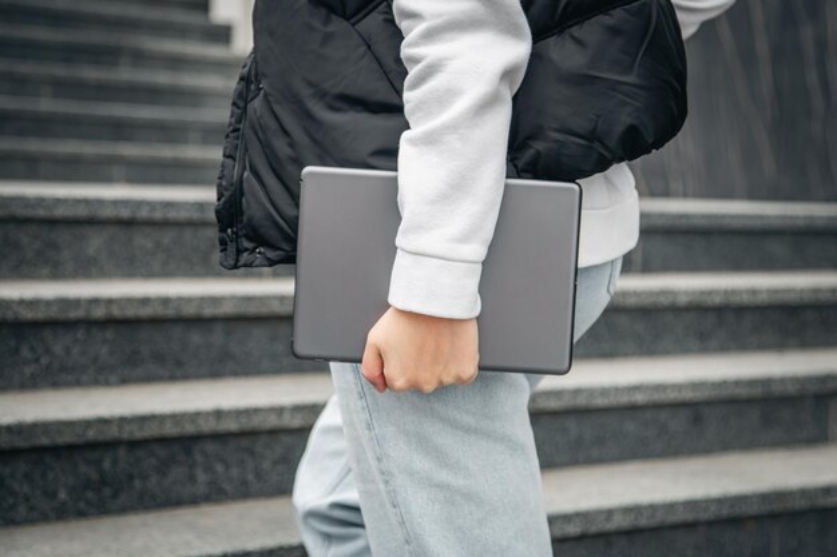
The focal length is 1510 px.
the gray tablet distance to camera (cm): 132
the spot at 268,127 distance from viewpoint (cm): 138
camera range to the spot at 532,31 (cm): 133
